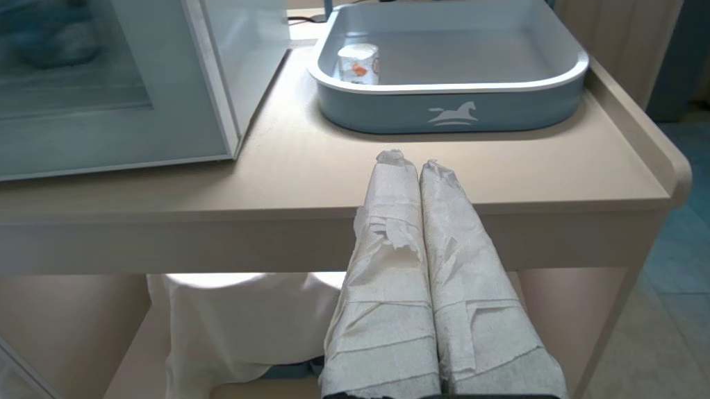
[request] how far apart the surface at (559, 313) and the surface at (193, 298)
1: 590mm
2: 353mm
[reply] 1
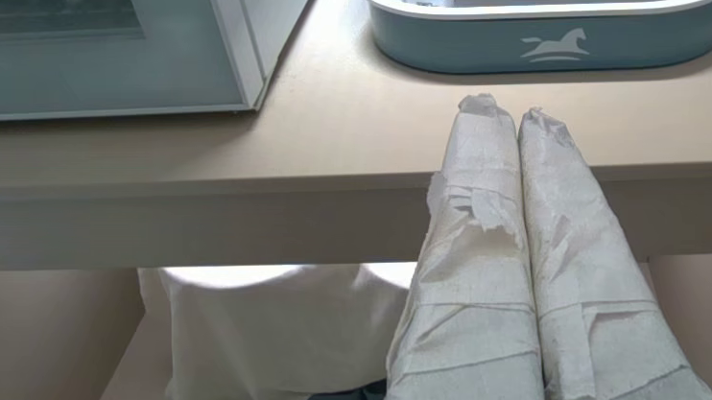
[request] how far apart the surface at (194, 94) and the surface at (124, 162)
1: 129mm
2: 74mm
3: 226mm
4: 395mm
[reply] 2
